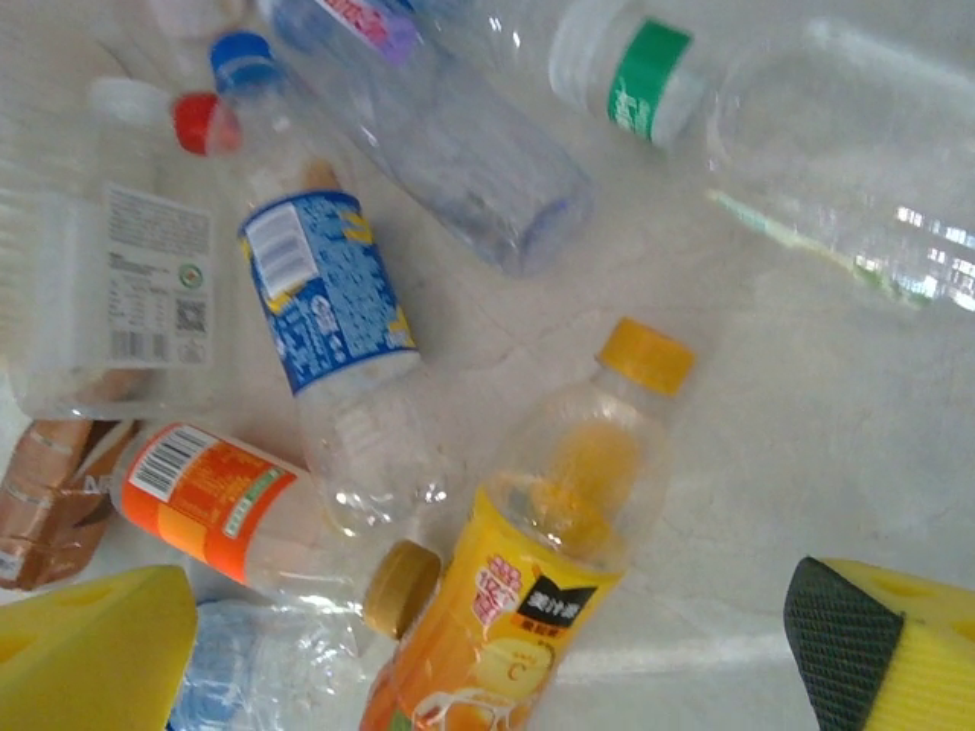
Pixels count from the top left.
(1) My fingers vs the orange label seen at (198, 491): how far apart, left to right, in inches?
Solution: 5.1 inches left.
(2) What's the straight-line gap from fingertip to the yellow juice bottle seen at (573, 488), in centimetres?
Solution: Approximately 12.2 centimetres.
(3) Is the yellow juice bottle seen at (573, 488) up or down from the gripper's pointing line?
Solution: Down.
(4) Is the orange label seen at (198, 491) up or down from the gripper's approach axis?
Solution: Down.
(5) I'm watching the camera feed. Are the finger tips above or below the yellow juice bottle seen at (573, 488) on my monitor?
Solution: Below.
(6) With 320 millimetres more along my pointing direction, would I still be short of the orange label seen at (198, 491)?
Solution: Nope.
